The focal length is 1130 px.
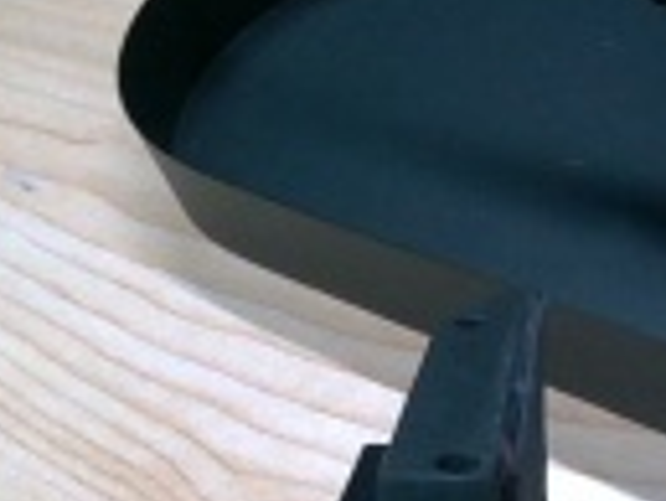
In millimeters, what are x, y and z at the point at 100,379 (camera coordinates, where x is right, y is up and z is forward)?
(-49, -29, 266)

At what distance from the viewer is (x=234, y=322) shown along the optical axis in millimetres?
264

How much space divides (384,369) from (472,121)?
0.08m

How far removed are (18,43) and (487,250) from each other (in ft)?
0.69

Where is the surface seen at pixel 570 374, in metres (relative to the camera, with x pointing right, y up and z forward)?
(0.045, -0.023, 0.210)

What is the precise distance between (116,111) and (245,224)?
0.10 m

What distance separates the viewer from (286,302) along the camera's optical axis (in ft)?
0.86

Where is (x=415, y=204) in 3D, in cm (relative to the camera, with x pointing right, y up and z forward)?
(2.0, 1.1, 26.9)

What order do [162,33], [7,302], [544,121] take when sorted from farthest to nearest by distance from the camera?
[162,33], [7,302], [544,121]

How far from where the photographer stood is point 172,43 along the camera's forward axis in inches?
13.13

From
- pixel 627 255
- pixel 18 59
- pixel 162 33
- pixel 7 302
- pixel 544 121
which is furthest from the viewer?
pixel 18 59

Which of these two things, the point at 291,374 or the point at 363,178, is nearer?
the point at 291,374

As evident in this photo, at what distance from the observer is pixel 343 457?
225 mm

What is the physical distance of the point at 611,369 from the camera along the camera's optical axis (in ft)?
0.65

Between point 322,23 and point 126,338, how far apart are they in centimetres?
12.2

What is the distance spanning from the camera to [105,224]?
0.31m

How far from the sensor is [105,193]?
31.9 cm

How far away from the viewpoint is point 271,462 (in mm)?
231

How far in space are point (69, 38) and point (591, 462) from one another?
25.1 centimetres

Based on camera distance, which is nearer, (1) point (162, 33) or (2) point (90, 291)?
(2) point (90, 291)

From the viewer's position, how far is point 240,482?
0.23 metres

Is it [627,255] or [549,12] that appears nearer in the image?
[627,255]

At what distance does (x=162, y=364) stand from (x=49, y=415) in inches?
1.02
